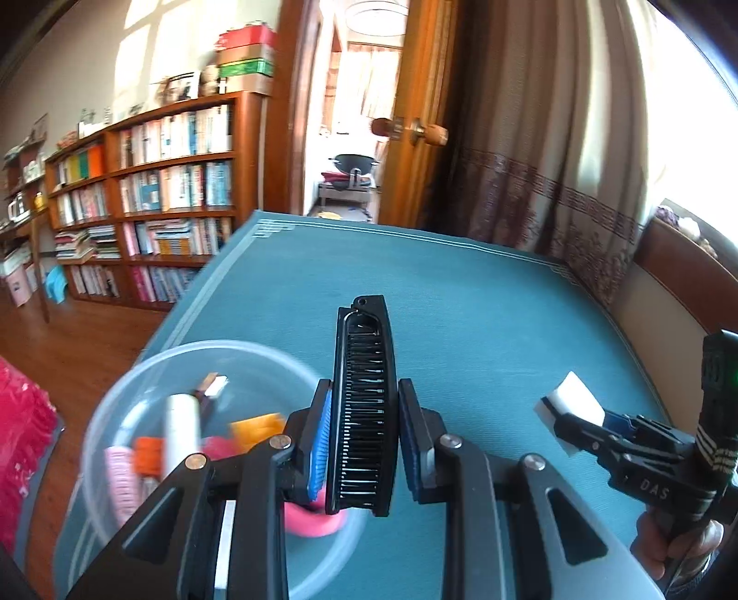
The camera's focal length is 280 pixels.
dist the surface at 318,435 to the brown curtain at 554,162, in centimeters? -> Around 74.9 centimeters, point to point.
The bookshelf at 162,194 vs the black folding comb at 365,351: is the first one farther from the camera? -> yes
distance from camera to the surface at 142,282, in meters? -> That's 1.254 meters.
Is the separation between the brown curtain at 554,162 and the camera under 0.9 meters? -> yes
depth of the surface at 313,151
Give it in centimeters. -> Approximately 246.6 centimeters.
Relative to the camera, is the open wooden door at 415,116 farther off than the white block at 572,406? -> yes
